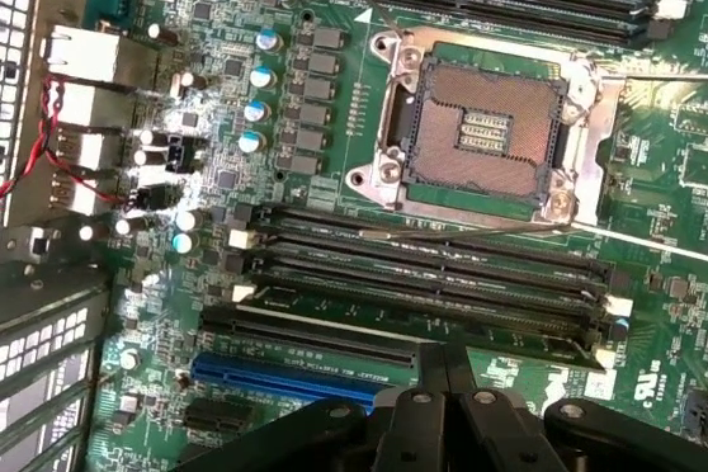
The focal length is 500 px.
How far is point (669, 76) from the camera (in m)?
0.175
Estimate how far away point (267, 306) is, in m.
0.181
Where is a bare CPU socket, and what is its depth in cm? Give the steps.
Pixel: (489, 136)
Endpoints: (381, 112), (595, 153)
Size in pixels = √((595 − 381)² + (153 − 112)²) = 218 px
Physical size ≈ 8.6 cm
Distance from the camera = focal length × physical size / size in pixels = 500 × 8.6 / 218 = 19.7 cm
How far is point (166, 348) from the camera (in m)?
0.211
